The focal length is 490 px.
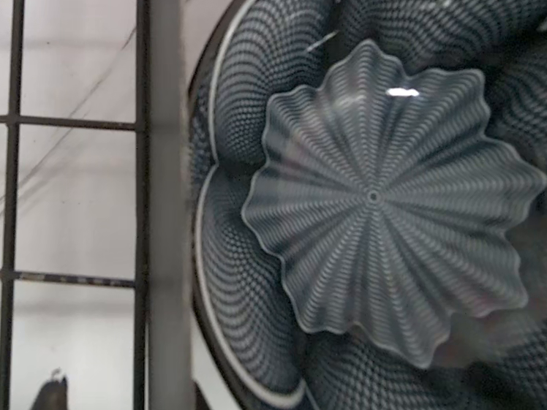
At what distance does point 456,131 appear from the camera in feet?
0.498

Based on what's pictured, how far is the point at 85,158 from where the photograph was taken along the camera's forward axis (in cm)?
13.6

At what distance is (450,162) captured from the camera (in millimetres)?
153

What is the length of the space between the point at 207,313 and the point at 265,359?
21mm

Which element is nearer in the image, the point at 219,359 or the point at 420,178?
the point at 219,359

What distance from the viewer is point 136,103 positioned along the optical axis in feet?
0.464

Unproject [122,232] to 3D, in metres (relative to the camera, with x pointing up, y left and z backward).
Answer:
(-0.008, 0.044, -0.141)

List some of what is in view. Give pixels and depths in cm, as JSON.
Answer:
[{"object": "dark blue floral bowl", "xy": [493, 229], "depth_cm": 15.3}]

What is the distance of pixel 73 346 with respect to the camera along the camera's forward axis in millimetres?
136

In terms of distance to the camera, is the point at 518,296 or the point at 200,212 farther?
the point at 518,296

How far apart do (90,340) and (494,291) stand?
0.105 metres

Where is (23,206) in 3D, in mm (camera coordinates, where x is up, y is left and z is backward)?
(-2, 71, -130)

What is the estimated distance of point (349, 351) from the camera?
0.446 ft

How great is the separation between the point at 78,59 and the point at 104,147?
2.6cm

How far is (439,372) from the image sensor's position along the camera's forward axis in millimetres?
141

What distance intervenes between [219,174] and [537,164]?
84 millimetres

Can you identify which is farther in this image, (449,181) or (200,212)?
(449,181)

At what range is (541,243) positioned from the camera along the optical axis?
0.150 meters
